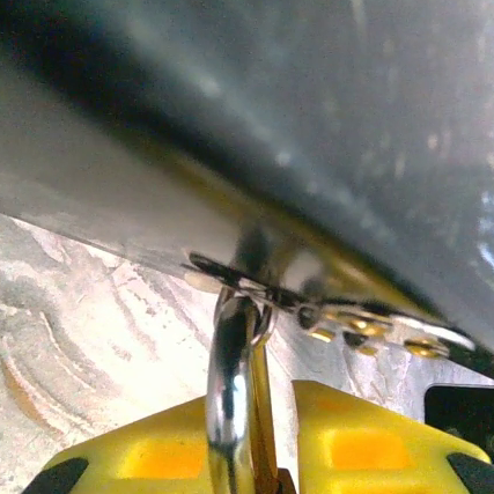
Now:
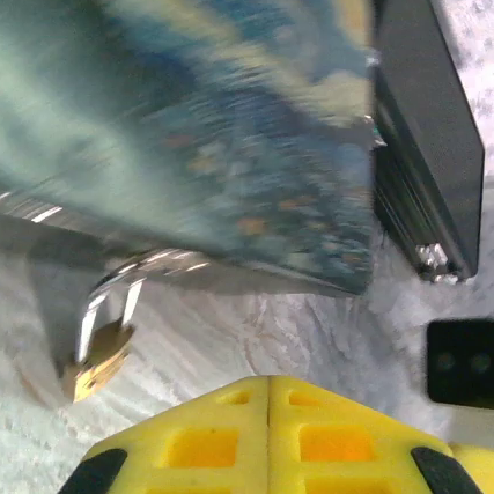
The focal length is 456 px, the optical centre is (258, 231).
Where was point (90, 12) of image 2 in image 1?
out of view
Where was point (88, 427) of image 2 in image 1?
hidden
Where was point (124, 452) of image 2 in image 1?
on the gripper
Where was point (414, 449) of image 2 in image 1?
on the gripper
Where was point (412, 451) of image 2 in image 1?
on the gripper
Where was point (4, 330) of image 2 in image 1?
out of view
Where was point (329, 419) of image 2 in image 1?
on the gripper
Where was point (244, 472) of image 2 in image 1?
on the gripper
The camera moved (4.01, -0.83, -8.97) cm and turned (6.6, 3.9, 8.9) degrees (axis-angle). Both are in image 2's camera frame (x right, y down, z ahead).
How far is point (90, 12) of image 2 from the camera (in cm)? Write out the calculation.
Same point in image 1: out of view, so can't triangulate
Depth ≈ 11.6 cm
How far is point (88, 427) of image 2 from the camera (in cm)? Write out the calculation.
Same point in image 1: hidden, so can't triangulate
Depth ≈ 19.3 cm
